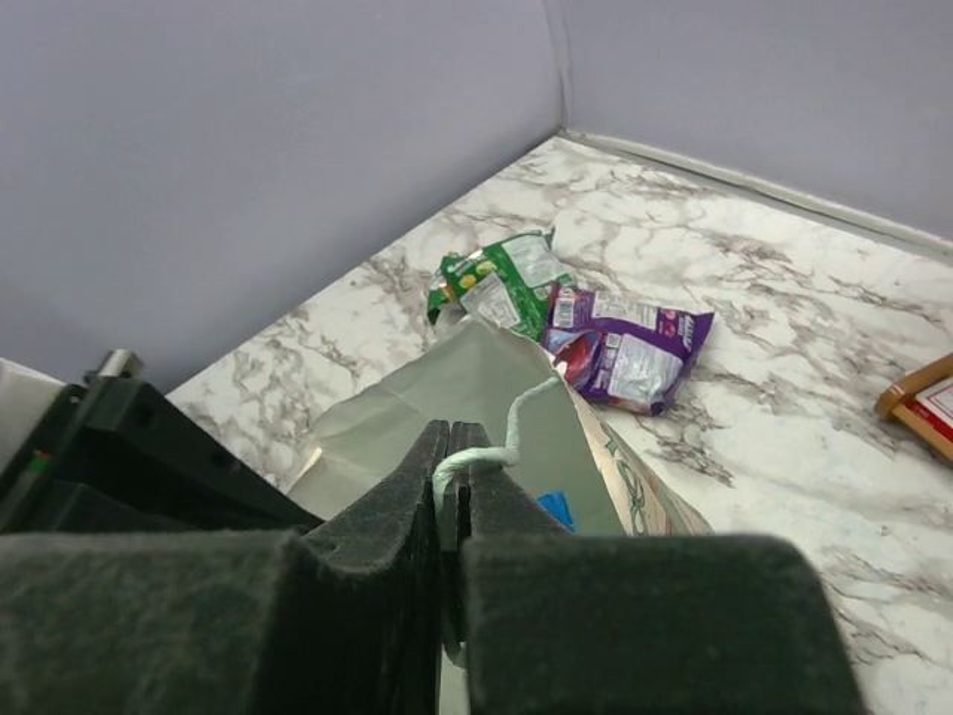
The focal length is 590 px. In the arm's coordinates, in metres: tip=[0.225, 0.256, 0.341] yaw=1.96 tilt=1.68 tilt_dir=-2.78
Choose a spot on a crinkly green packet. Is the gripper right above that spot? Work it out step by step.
Crinkly green packet: at (501, 283)
Going straight down, the gripper lands: below the image
Error right in the image ≈ -0.021 m
Error up in the image ≈ 0.377 m
Image right, in the arm's axes = (cos(yaw), sin(yaw)) = (cos(1.96), sin(1.96)) = (-0.379, 0.925)
Image up, in the arm's axes = (-sin(yaw), cos(yaw)) = (-0.925, -0.379)
Move = error right × image right + error up × image up = -0.021 × (-0.379, 0.925) + 0.377 × (-0.925, -0.379) = (-0.341, -0.162) m
Goal = tip + move = (0.225, 0.256) + (-0.341, -0.162) = (-0.116, 0.094) m
Length of the move = √((-0.341)² + (-0.162)²) = 0.378 m
Lined up (within 0.02 m)? 0.378 ≥ 0.02, so no
